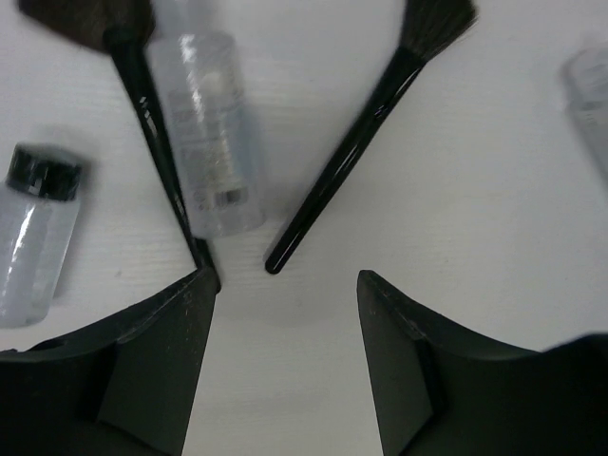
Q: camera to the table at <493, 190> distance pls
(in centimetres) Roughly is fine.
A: Roughly 24cm
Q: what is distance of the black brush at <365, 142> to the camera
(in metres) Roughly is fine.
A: Roughly 0.21m
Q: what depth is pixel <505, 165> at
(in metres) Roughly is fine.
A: Roughly 0.24m
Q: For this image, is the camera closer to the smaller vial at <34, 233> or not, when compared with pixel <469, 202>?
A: Yes
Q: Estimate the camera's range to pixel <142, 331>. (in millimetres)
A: Roughly 84mm
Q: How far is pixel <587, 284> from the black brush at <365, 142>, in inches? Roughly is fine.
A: Roughly 8in
